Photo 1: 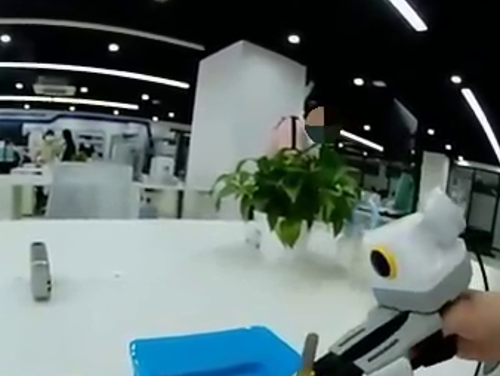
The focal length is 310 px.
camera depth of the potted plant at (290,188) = 734 millimetres.
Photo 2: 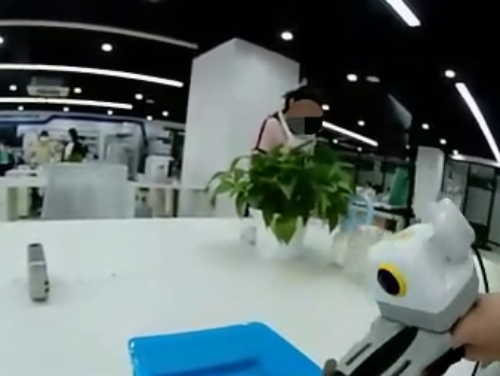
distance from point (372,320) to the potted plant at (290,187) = 346 millimetres.
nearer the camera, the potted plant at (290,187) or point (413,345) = Point (413,345).
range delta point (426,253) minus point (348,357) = -31 millimetres.
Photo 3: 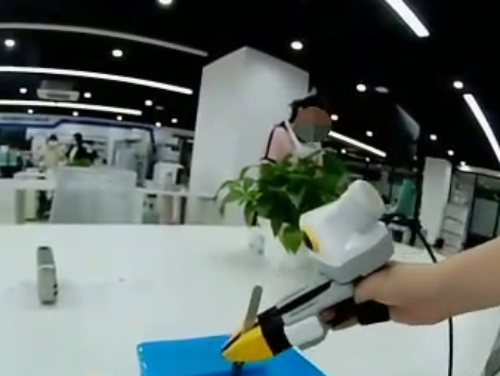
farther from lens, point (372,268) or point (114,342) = Point (114,342).
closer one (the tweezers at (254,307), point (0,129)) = The tweezers at (254,307).
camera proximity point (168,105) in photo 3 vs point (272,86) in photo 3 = Point (272,86) in photo 3.
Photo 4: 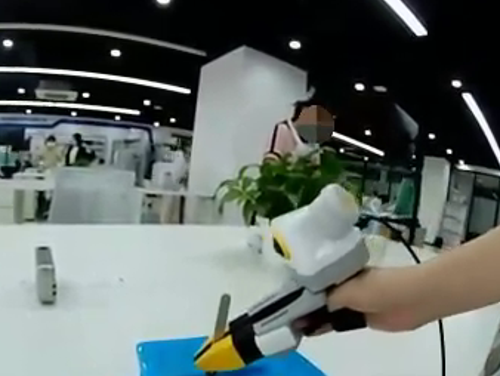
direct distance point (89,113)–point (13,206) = 3296 millimetres.
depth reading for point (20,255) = 577 millimetres.
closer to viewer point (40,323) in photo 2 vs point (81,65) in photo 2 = Point (40,323) in photo 2.
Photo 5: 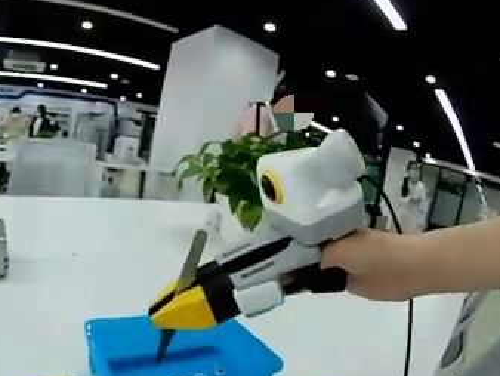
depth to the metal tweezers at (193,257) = 225 millimetres.
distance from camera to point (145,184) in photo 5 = 3652 millimetres.
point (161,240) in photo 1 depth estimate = 879 millimetres.
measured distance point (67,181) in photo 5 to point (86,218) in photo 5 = 892 millimetres.
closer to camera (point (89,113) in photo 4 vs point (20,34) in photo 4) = Point (20,34) in photo 4.
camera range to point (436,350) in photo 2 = 161 millimetres.
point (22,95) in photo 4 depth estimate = 4281 millimetres.
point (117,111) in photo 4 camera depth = 4944 millimetres.
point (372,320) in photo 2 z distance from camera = 513 millimetres.
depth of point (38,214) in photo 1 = 2867 millimetres.
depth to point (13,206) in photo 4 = 1982 millimetres.
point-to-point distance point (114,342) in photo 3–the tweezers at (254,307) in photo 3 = 213 millimetres.
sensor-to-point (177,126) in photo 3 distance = 5317 millimetres.
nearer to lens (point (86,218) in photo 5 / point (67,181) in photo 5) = Point (86,218) in photo 5.
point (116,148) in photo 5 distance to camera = 3367 millimetres.
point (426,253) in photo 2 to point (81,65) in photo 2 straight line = 5217 millimetres.
